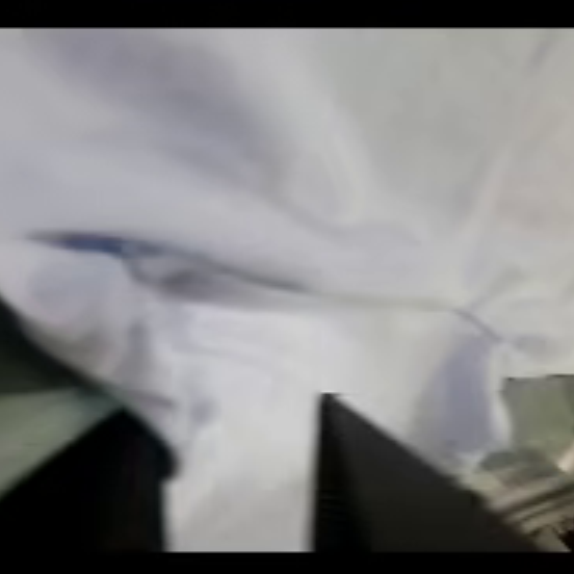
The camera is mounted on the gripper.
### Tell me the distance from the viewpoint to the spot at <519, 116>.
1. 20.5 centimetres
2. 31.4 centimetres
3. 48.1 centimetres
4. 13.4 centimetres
1. 20.5 centimetres

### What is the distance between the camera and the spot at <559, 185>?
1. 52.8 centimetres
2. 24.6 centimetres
2. 24.6 centimetres

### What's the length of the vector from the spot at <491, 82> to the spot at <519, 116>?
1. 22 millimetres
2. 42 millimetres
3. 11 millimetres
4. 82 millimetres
1. 22 millimetres

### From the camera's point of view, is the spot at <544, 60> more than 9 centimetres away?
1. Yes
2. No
1. Yes

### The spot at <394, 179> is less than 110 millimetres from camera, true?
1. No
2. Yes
1. No

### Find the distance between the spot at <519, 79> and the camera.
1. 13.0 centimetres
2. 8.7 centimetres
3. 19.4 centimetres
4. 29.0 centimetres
3. 19.4 centimetres

